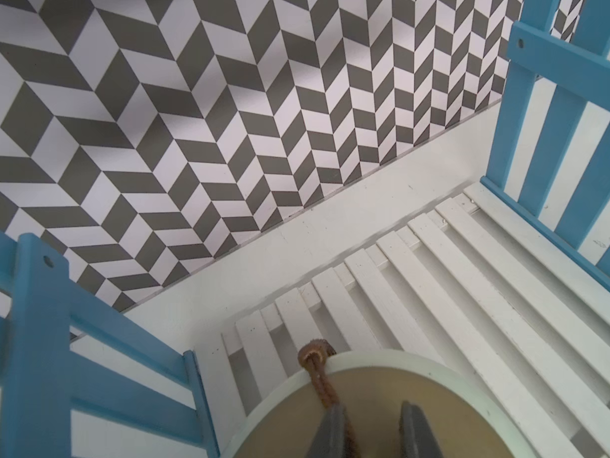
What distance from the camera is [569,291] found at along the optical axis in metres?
0.23

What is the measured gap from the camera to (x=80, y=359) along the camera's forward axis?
148 mm

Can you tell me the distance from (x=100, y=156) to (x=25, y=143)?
3.7cm

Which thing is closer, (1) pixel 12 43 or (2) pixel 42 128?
(1) pixel 12 43

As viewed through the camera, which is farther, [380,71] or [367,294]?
[380,71]

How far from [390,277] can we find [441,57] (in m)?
0.22

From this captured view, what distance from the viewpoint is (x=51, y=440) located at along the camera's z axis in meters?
0.11

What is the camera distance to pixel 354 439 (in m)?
0.08

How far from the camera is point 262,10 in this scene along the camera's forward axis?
0.769 feet

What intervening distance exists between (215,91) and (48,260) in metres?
0.15

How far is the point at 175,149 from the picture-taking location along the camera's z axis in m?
0.27

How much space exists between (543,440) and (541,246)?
0.13 m

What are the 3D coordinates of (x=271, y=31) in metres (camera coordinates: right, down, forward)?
(-0.021, -0.133, 0.245)

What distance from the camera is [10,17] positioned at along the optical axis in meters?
0.20

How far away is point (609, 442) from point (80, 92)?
0.37 m

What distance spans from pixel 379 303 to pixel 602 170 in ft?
0.58

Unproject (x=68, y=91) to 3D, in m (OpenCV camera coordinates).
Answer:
(-0.137, -0.077, 0.224)

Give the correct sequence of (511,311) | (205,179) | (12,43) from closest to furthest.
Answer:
1. (12,43)
2. (511,311)
3. (205,179)

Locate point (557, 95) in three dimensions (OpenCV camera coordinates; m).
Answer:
(0.173, -0.086, 0.204)

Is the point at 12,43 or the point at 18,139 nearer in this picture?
the point at 12,43

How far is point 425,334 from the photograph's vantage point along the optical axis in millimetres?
241

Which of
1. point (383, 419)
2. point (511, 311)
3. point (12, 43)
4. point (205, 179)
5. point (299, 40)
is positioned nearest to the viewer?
point (383, 419)

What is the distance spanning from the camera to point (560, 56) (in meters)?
0.18
